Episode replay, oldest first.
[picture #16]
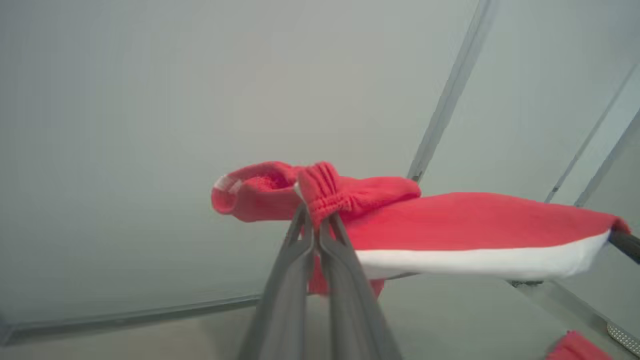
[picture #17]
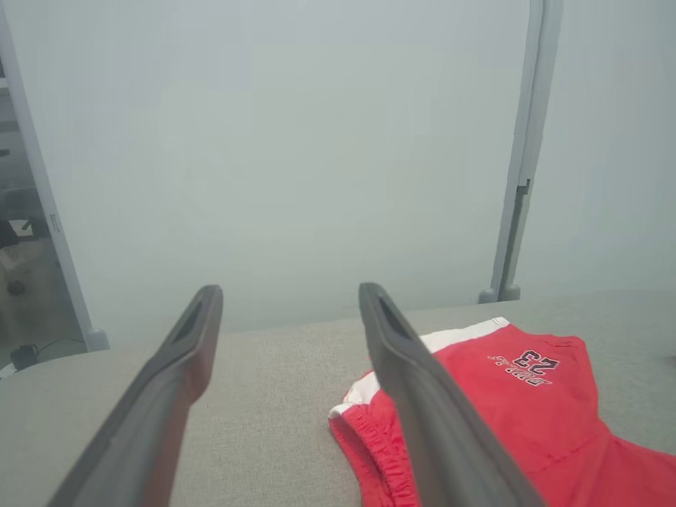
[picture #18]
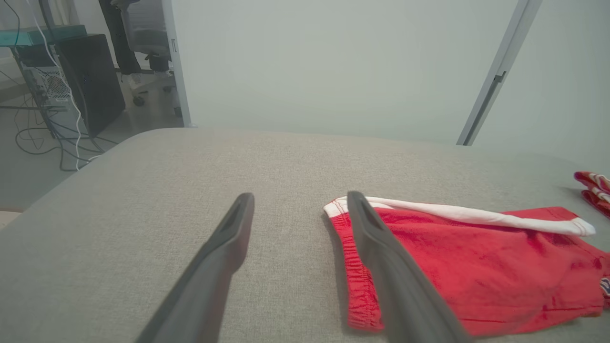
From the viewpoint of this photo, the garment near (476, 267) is 19.4 centimetres away.
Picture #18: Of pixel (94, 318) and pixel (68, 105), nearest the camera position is pixel (94, 318).
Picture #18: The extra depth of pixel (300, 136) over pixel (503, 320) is 30.1 centimetres.
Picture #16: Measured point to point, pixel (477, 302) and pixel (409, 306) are 20.3 centimetres apart.
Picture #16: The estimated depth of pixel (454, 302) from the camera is 53.5 centimetres.
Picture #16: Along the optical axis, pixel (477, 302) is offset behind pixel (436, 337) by 13.2 centimetres.
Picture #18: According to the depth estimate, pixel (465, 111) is 77.2 centimetres from the camera.
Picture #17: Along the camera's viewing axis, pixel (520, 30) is 71.5 centimetres out.
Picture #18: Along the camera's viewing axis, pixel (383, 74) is 71.1 centimetres out.
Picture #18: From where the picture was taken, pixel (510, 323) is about 18.5 centimetres away.
